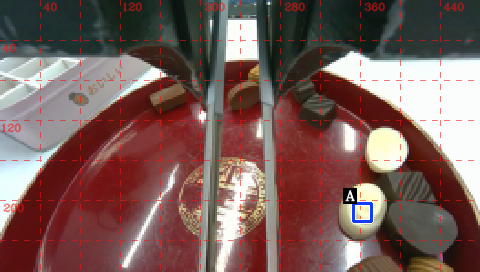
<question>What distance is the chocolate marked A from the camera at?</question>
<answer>0.150m</answer>
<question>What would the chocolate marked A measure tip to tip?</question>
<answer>0.037m</answer>
